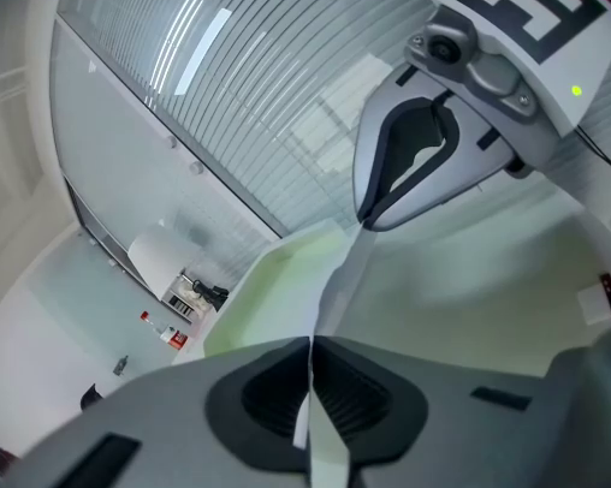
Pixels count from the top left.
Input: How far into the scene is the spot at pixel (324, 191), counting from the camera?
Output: ~34.2 centimetres.
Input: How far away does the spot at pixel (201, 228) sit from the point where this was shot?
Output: ~50.7 centimetres.
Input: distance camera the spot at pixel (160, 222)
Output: ~54.8 centimetres.
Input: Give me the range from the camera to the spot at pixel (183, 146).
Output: ~32.5 centimetres.
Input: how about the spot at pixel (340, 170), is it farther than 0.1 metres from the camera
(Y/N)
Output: Y.
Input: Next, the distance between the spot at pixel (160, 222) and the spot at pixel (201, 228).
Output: ~20.7 centimetres.
